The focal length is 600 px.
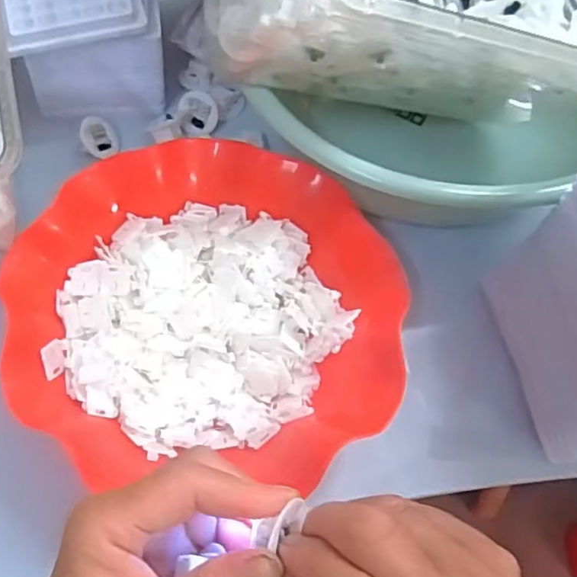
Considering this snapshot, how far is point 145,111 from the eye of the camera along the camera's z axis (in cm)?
47.7

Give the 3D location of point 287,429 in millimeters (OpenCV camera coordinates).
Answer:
(-1, 83, 353)

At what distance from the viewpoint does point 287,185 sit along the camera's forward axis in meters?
0.397

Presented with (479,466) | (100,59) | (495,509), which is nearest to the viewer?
(479,466)

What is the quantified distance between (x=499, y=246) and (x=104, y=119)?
29.9 cm

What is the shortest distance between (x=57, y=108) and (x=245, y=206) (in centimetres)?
18.4

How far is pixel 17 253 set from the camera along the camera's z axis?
0.336 meters

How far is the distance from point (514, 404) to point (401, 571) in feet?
0.773

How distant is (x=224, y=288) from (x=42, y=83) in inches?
8.50

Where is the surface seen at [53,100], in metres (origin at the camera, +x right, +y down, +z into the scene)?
(-0.181, -0.145, 0.452)

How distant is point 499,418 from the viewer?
0.396 meters

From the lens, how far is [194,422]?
355mm

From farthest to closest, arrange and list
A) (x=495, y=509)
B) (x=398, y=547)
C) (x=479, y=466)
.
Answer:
(x=495, y=509)
(x=479, y=466)
(x=398, y=547)

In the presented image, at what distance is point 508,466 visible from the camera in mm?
388

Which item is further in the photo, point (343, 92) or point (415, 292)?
point (415, 292)

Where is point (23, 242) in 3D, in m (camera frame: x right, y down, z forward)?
(-0.156, -0.027, 0.339)

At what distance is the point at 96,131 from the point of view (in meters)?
0.448

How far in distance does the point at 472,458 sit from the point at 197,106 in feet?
1.051

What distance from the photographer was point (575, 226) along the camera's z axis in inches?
13.71

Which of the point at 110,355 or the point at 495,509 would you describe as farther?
the point at 495,509

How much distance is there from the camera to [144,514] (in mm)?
209

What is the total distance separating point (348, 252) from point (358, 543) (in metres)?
0.221
